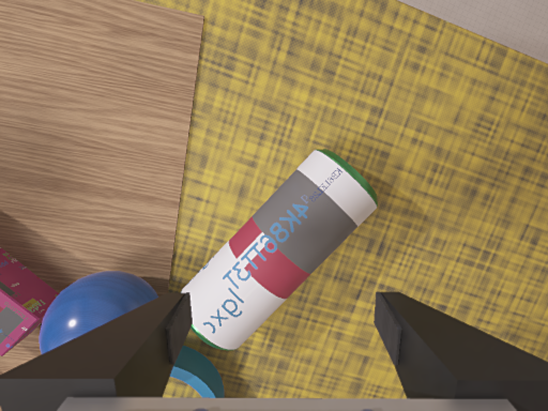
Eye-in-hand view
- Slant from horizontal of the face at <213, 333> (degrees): 1
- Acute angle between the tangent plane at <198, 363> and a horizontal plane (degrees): 90
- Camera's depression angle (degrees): 80
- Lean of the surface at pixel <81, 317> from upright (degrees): 53
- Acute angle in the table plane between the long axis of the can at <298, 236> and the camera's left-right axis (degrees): 46
